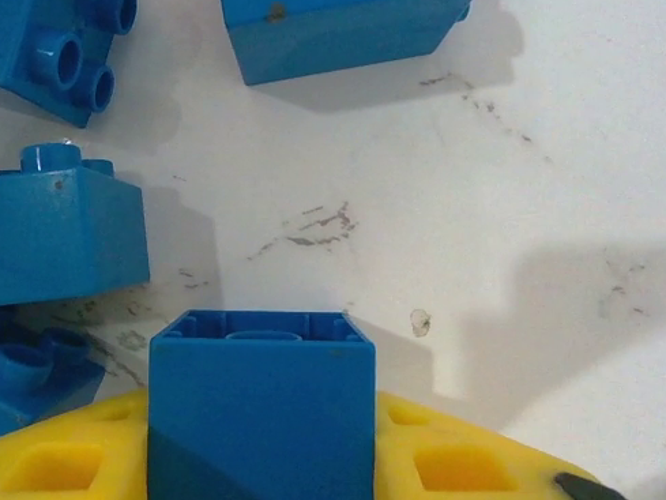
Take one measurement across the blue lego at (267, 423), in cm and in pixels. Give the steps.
Actual span ≈ 3.1 cm
Edges: (149, 423), (375, 423)
Span in the image = 375 − 149 = 226 px
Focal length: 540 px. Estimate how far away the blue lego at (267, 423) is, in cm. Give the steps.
Depth = focal length × actual span / span in the image = 540 × 3.1 / 226 = 7.4 cm
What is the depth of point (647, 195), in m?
0.10
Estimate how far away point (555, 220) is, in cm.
10.3
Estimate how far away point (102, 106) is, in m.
0.10
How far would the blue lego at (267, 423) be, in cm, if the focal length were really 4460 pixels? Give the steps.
Depth = focal length × actual span / span in the image = 4460 × 3.1 / 226 = 61.2 cm
